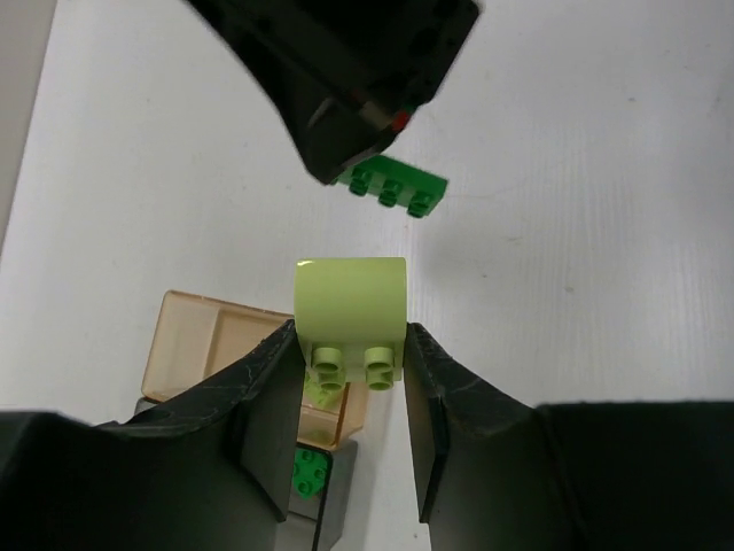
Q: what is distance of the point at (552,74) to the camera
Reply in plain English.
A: The z-distance from the camera to the point at (552,74) is 0.348m.
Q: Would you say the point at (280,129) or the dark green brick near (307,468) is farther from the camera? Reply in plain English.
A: Between the dark green brick near (307,468) and the point at (280,129), the one that lies farther from the camera is the point at (280,129).
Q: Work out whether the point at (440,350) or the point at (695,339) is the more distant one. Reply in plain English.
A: Of the two, the point at (440,350) and the point at (695,339), the farther is the point at (695,339).
